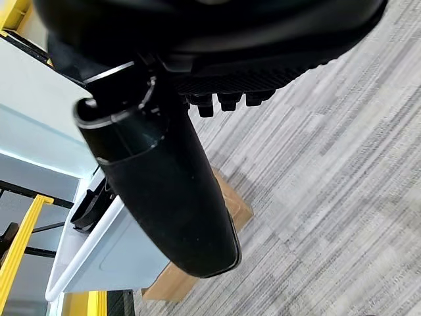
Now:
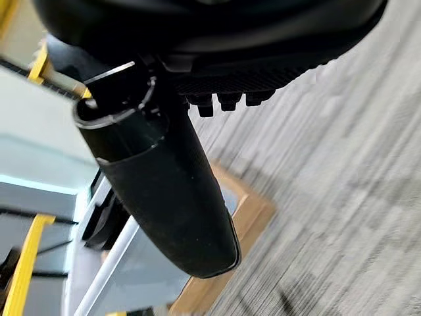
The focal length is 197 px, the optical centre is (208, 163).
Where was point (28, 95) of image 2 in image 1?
[43, 80]
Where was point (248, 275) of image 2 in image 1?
hidden
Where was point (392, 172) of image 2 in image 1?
[355, 192]
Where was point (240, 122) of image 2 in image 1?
[236, 126]
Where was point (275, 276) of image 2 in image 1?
[242, 275]
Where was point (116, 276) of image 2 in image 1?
[95, 254]
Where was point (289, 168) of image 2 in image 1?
[269, 177]
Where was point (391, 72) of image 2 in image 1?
[371, 99]
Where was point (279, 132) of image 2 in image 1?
[267, 142]
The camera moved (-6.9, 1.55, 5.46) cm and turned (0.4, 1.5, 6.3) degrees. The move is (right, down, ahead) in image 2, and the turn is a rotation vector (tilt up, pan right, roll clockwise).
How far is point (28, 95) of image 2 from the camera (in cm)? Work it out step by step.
In image 1: (43, 80)
Lens distortion: small
Without the rotation = (43, 80) rotated by (-0.4, -1.5, -6.3) degrees = (26, 99)
Shift in y = 99 - 95 = 4 px, too small to triangulate
Depth by eye ~ 177.0 cm
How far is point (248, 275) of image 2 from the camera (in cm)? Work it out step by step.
In image 1: hidden, so can't triangulate
Depth by eye ~ 65.8 cm
